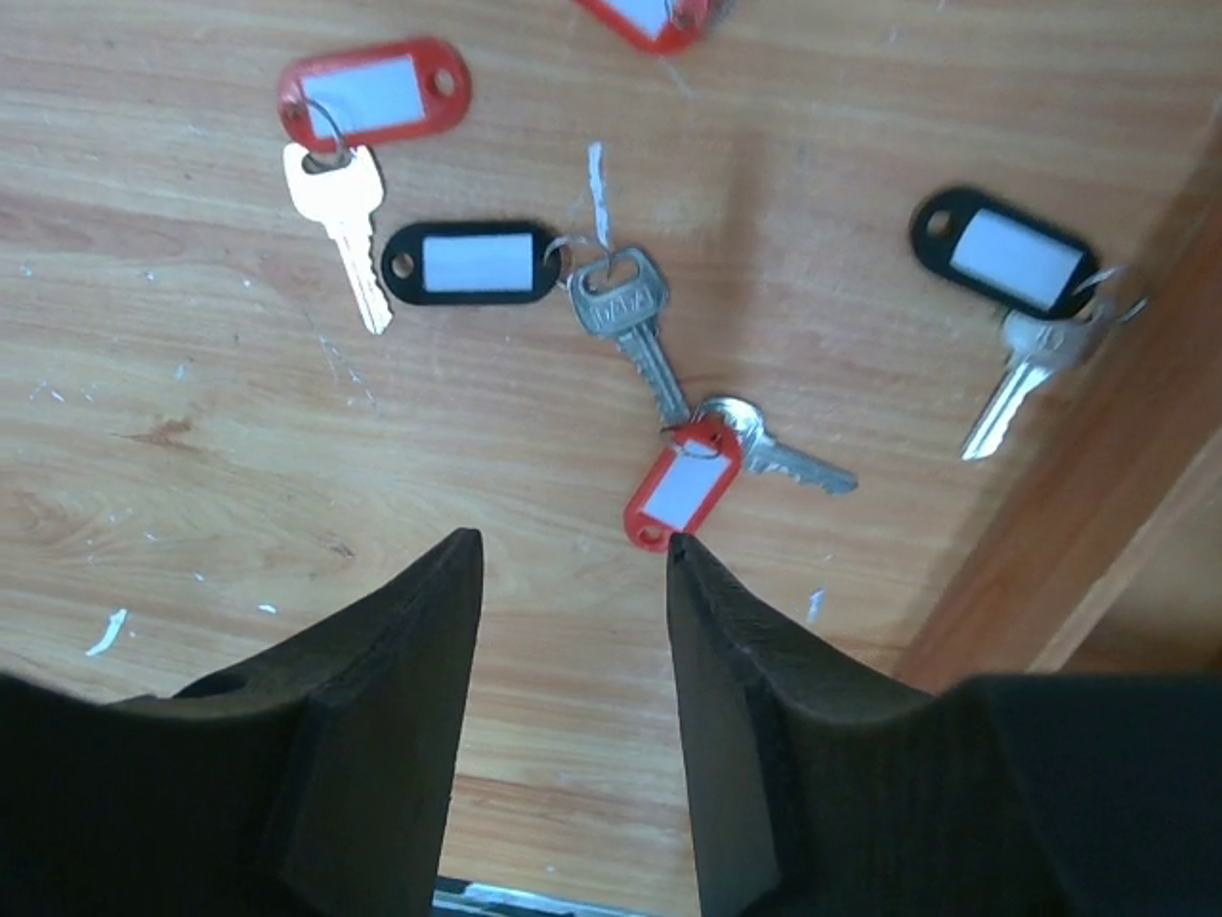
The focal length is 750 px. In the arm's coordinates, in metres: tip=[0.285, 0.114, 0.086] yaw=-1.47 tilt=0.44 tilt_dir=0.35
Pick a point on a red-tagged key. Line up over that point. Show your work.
Red-tagged key: pixel (401, 90)
Where the gripper would land: (612, 409)
Error right in the picture ~ -0.052 m
Error up in the picture ~ 0.085 m
Picture right, in the arm's axes = (cos(yaw), sin(yaw)) = (cos(-1.47), sin(-1.47)) = (0.101, -0.995)
Picture up, in the arm's axes = (-sin(yaw), cos(yaw)) = (0.995, 0.101)
Move = error right * picture right + error up * picture up = -0.052 * (0.101, -0.995) + 0.085 * (0.995, 0.101) = (0.079, 0.060) m
Target = tip + move = (0.285, 0.114) + (0.079, 0.060) = (0.364, 0.174) m
Distance to move = sqrt(0.079**2 + 0.060**2) = 0.099 m
Lined up before moving (within 0.02 m)? 0.099 >= 0.02, so no
